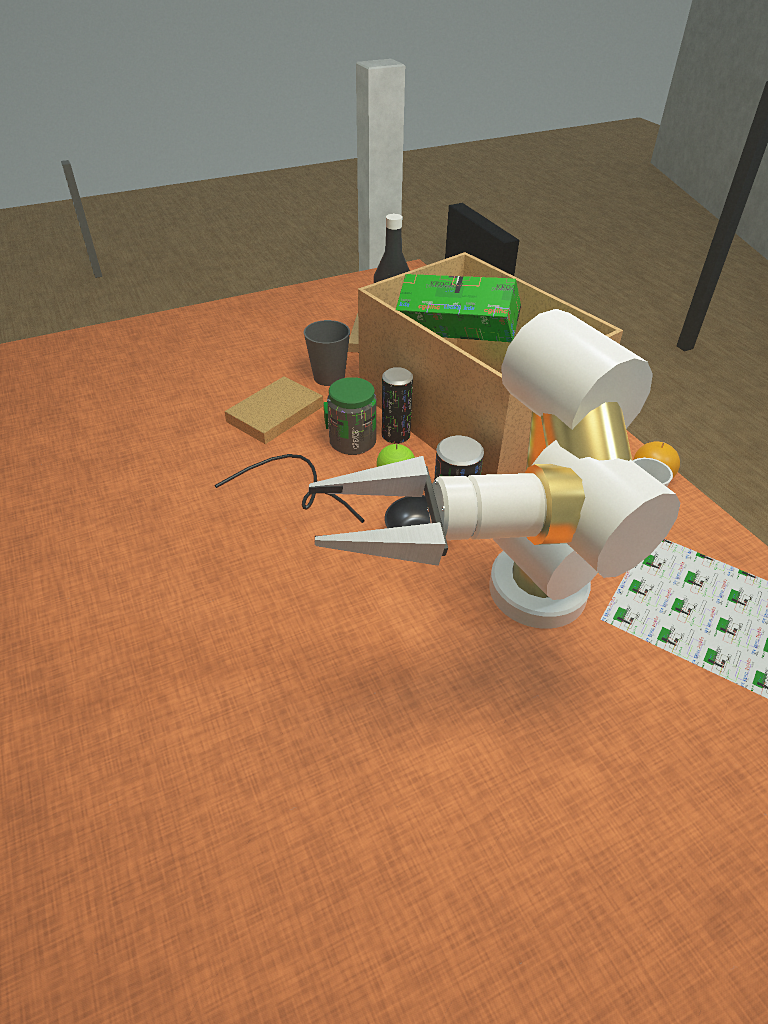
> How far are the can at (396,405) and the surface at (592,725) from each other? (Unit: m)
approx. 0.61 m
> I'd like to know the distance between the box at (462,305) and the cup at (327,354). (Unit: m)
approx. 0.31 m
> Depth of the cup at (327,354) from the viewer? (Unit: m)
approx. 1.34 m
> How far is the box at (462,305) from where the picture was taken? (Unit: m)
approx. 1.14 m
> How much is the distance from the surface at (524,965) to the surface at (210,221)? (Unit: m)
approx. 4.58 m
> Can you tell how far the can at (396,405) is from the camera? (Unit: m)
approx. 1.20 m
> Distance of the surface at (210,221) from the lens? (Unit: m)
approx. 4.43 m
